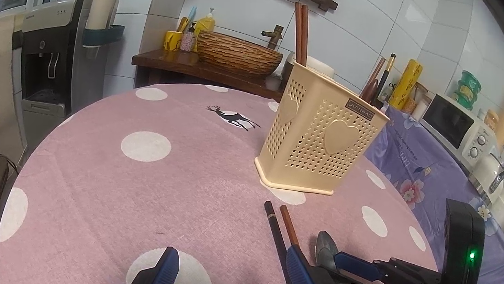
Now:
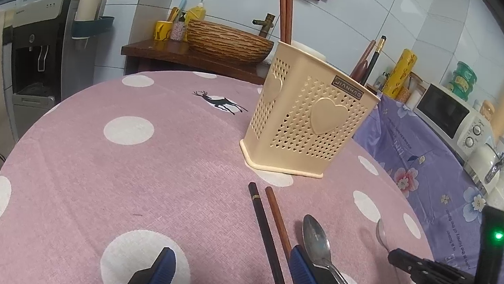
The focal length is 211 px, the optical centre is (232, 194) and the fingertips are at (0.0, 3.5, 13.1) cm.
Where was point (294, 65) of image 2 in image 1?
[311, 89]
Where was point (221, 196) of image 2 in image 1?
[239, 215]
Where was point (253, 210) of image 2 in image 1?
[269, 228]
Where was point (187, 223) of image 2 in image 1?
[208, 242]
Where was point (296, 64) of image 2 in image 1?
[312, 87]
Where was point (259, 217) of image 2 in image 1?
[275, 235]
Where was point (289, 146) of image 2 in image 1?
[303, 165]
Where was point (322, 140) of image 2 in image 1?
[333, 160]
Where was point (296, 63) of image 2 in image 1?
[312, 87]
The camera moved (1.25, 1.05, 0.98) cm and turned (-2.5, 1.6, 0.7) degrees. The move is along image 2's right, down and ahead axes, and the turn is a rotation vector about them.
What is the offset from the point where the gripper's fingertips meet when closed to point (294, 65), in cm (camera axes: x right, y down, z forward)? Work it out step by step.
In image 1: (311, 89)
Lens distortion: too large to triangulate
Estimated depth ~ 17.2 cm
Right of the camera ~ 6.1 cm
Down from the camera ~ -12.6 cm
Offset = (right, down, depth) - fingertips = (6.1, -12.6, 17.2) - (0.0, 3.5, 13.1) = (6.1, -16.1, 4.1) cm
Between the fingers? no
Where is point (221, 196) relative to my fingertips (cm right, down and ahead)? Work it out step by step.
In image 1: (239, 215)
Lens distortion: small
Corrected for the turn = (239, 215) rotated by (2.5, -1.6, -0.7) degrees = (233, 206)
Parallax in x = 233 - 221 = 12 px
Pixels from centre = 233 - 232 = 1 px
Depth = (focal length * move right - pixels from centre * move ahead) / parallax = (211 * 1.25 - 1 * 0.98) / 12 = (263.75 - 0.98) / 12 = 262.77 / 12 = 21.9 cm
Right of the camera = (x - centre x) * depth / focal length = (221 - 232) * 21.9 / 211 = -1.1 cm
Down from the camera = (y - centre y) * depth / focal length = (196 - 194) * 21.9 / 211 = 0.2 cm
Offset = (right, down, depth) - fingertips = (-1.1, 0.2, 21.9) - (0.0, 3.5, 13.1) = (-1.1, -3.3, 8.8) cm
Between the fingers? no
